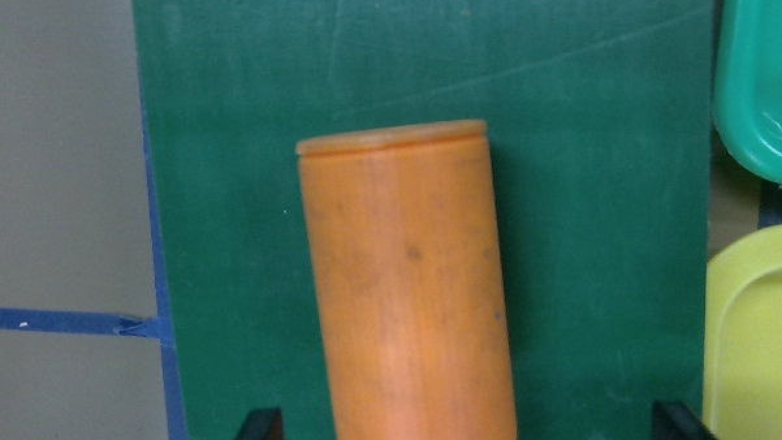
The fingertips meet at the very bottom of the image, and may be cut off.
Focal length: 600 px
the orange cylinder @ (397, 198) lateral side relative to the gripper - left
